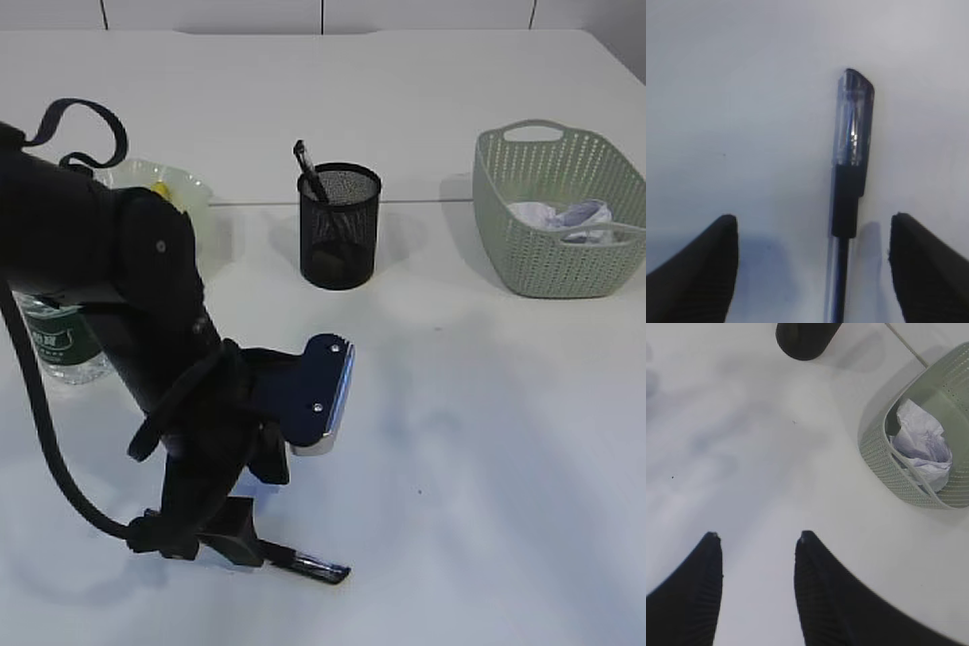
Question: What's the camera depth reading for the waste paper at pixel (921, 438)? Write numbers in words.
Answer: seventeen inches

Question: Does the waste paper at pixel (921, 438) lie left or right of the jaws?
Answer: right

